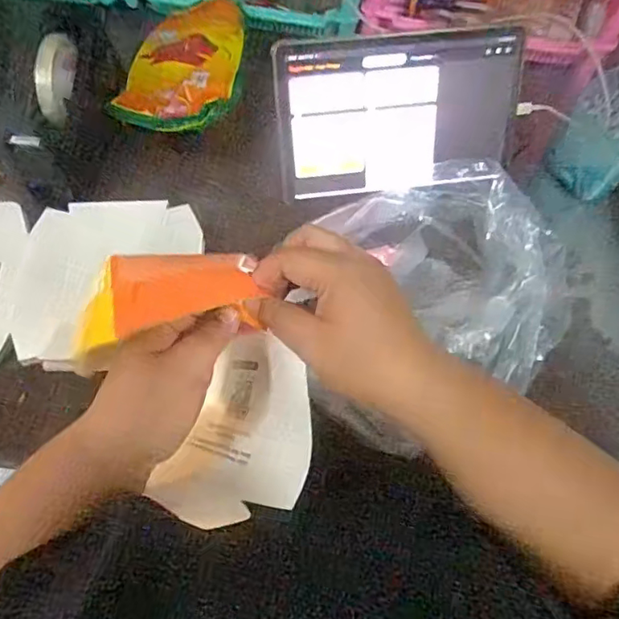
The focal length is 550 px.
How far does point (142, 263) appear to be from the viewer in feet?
0.97

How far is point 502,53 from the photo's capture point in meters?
0.56

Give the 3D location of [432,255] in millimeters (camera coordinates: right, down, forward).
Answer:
(131, -58, 589)

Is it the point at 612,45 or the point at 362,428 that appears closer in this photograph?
the point at 362,428

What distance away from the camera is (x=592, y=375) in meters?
0.57

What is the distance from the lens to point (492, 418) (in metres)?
0.29

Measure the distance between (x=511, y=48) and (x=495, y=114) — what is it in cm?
6.4

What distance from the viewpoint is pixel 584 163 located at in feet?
2.05

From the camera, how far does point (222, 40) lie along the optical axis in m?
0.64

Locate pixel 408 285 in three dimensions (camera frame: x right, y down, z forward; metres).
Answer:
(0.105, -0.025, 0.585)

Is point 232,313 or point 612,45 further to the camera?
point 612,45

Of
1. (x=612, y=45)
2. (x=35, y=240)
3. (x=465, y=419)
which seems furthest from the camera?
(x=612, y=45)

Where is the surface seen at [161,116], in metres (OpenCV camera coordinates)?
(-0.166, -0.216, 0.621)

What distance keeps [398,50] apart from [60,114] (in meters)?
0.36

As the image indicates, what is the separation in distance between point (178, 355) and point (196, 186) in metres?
0.37

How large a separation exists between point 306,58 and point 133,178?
0.24 meters

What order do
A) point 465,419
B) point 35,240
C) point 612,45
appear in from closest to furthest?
1. point 465,419
2. point 35,240
3. point 612,45

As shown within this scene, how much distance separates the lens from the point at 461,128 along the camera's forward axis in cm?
59.1

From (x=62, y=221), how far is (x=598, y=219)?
0.60 m

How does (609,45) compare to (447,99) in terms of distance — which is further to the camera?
(609,45)

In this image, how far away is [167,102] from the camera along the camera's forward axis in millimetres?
621

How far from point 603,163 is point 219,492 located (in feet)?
1.79

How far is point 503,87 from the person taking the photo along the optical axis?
0.57m
